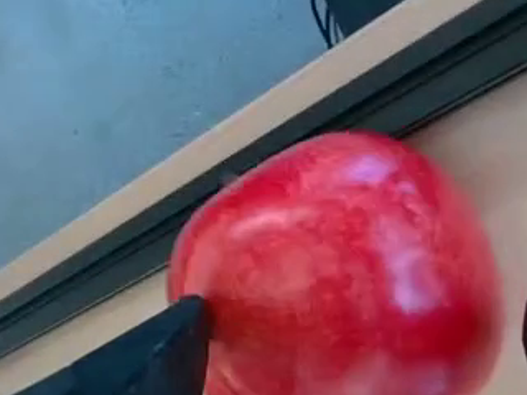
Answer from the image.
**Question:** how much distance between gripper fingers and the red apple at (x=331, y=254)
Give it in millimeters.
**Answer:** 16 millimeters

